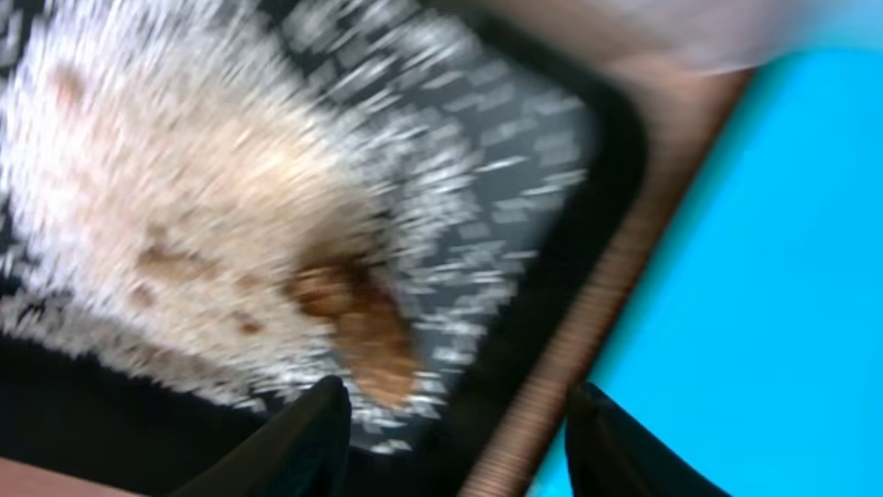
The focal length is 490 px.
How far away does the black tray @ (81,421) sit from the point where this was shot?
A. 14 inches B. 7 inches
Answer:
B
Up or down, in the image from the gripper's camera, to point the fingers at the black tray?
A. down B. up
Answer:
A
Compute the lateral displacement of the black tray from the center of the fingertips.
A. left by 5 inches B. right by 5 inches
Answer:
A
